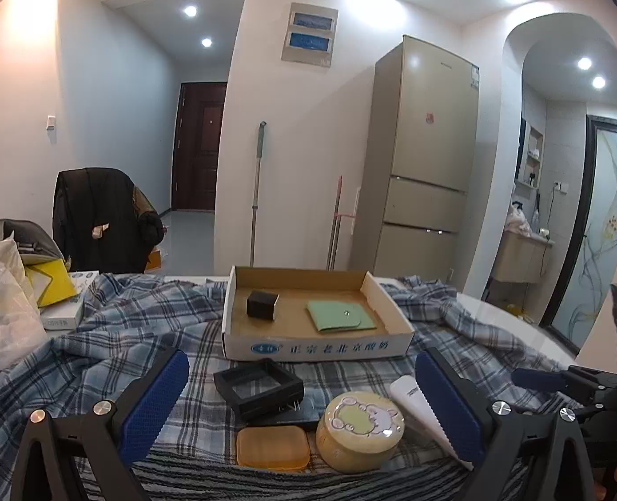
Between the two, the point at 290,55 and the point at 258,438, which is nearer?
the point at 258,438

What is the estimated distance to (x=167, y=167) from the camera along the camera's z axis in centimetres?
376.3

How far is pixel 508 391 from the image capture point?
264mm

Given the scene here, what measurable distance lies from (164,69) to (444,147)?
12.028 ft

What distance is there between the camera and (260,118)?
1.572m

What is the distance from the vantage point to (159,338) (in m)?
0.281

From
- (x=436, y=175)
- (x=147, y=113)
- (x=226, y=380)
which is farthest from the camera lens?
(x=147, y=113)

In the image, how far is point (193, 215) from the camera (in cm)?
393.0

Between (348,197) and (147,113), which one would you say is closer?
(348,197)

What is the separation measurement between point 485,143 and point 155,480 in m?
2.105

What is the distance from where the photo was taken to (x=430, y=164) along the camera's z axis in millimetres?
1301

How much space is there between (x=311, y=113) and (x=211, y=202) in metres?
3.051

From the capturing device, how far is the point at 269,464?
16.6 cm

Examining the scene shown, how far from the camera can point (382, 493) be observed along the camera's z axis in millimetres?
129

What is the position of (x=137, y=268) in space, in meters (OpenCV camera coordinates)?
(-0.966, 0.084, 1.322)

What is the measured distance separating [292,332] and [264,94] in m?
1.627

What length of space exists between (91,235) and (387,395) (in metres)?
1.505

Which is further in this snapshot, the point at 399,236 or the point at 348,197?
the point at 348,197

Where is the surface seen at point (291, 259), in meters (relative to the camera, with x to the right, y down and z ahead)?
(-0.116, 0.063, 1.887)

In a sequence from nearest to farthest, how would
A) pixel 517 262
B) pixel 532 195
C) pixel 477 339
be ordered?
pixel 477 339
pixel 517 262
pixel 532 195

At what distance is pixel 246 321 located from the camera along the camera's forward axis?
0.367m

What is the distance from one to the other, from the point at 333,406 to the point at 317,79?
182.3cm

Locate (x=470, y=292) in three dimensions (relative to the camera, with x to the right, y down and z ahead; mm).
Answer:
(1179, 285, 1722)
